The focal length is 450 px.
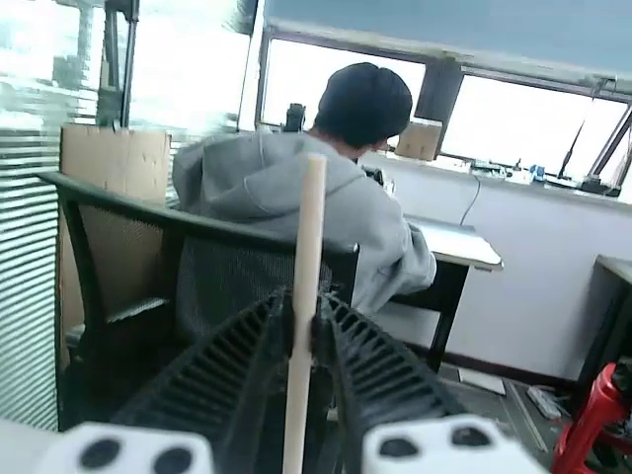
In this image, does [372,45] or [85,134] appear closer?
[85,134]

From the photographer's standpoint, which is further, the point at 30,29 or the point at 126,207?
the point at 30,29

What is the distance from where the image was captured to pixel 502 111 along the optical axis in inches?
80.44

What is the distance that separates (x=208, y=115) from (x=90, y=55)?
66.8cm

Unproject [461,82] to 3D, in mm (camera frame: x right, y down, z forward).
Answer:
(684, -671, 2043)

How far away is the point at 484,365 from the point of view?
211.4 centimetres

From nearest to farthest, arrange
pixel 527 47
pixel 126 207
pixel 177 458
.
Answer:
pixel 177 458 → pixel 126 207 → pixel 527 47

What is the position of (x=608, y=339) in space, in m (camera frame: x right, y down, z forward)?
(1.209, 0.442, 1.823)

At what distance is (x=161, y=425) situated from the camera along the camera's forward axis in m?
0.08

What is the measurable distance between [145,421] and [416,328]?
7.084 feet

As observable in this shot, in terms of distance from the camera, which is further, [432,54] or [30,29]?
[432,54]

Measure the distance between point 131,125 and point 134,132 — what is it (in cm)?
6.3

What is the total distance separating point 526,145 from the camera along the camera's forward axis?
6.722 feet

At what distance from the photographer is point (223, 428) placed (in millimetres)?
81

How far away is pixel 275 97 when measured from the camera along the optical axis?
7.378 feet

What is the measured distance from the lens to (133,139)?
114.5cm

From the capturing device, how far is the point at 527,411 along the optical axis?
75.49 inches

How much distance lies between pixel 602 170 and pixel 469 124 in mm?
601

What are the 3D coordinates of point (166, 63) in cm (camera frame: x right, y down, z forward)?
(-41.4, -47.8, 129.3)

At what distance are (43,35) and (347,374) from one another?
101.9 centimetres

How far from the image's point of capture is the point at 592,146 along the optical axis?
78.09 inches

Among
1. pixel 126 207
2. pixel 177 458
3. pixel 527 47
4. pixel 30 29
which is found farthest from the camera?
pixel 527 47

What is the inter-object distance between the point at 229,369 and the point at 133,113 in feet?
4.05
